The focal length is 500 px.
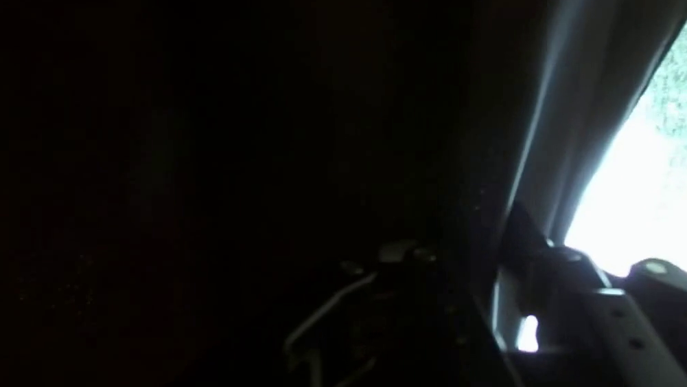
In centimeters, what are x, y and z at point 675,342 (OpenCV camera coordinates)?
(7.3, 3.3, 10.7)

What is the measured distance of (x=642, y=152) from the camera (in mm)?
317

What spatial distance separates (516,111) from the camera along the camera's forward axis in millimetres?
130

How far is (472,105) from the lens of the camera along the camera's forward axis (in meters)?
0.127

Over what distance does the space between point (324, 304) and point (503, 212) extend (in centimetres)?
6.4

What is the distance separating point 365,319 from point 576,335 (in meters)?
0.044

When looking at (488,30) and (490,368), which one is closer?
(490,368)

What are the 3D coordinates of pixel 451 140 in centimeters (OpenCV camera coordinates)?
(2.9, -1.4, 13.2)

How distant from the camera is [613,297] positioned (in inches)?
3.89

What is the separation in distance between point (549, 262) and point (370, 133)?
0.057m

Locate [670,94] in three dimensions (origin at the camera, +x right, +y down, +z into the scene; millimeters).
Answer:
(203, -61, 299)

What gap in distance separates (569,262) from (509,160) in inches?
1.22

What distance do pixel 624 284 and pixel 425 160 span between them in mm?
58

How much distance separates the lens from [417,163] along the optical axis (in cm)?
13.6

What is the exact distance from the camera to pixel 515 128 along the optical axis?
13.1 cm

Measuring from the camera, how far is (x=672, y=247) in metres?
0.335

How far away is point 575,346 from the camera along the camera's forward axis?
0.322 feet

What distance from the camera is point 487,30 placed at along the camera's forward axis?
119 mm

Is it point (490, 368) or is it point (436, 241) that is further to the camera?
point (436, 241)
